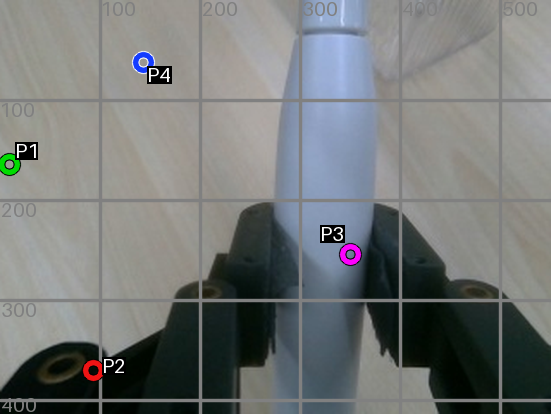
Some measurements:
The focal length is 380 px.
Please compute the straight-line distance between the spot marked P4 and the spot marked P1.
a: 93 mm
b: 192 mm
a: 93 mm
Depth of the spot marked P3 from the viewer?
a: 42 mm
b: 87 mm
b: 87 mm
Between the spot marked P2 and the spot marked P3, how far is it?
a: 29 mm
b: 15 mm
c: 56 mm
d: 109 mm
c: 56 mm
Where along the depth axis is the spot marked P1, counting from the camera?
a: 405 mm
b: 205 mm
b: 205 mm
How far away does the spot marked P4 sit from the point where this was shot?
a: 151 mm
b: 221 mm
b: 221 mm
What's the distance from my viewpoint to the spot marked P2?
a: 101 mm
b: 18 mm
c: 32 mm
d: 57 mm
d: 57 mm
